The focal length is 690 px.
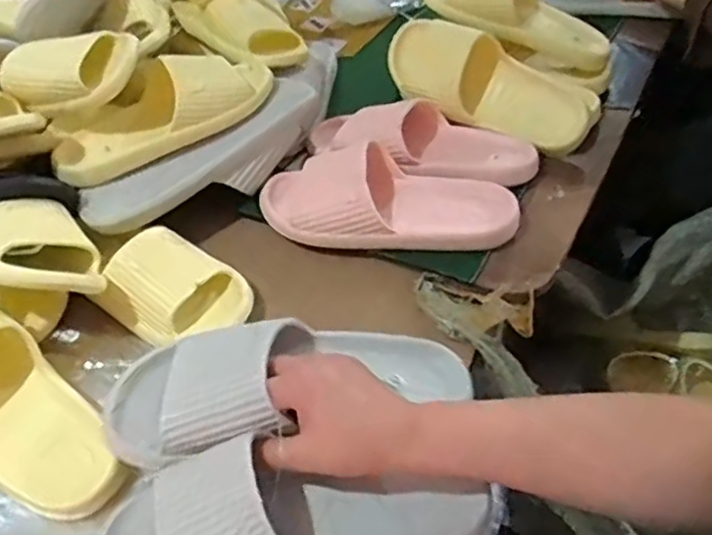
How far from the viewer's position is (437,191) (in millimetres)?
715

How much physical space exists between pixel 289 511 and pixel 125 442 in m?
0.139

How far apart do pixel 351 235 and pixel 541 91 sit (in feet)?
0.939

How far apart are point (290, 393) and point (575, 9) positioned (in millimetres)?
820

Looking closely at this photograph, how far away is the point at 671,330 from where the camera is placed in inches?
40.16

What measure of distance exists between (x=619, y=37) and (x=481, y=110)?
31.6 cm

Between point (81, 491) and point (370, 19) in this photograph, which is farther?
point (370, 19)

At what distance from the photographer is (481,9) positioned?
2.735 ft

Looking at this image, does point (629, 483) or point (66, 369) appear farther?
point (66, 369)

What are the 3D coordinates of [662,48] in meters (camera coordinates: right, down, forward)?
(0.429, -0.306, 0.938)

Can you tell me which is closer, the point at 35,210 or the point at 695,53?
the point at 35,210

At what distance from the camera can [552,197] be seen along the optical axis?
2.374 feet

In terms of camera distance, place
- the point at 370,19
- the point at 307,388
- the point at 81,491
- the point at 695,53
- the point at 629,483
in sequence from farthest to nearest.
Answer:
the point at 370,19 > the point at 695,53 > the point at 81,491 > the point at 307,388 > the point at 629,483

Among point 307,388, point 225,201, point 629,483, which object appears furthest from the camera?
point 225,201

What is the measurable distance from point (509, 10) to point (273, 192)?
384 mm

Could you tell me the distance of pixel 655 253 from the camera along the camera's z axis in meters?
0.905

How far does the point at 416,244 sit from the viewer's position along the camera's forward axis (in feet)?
2.214

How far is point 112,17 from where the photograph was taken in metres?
0.829

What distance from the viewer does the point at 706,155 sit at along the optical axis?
1019mm

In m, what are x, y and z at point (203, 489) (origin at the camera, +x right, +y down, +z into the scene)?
(-0.101, 0.147, 0.477)

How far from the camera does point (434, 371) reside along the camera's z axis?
57.3 centimetres

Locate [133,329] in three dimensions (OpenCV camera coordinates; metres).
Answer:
(-0.207, 0.057, 0.658)

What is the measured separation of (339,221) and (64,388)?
281 mm
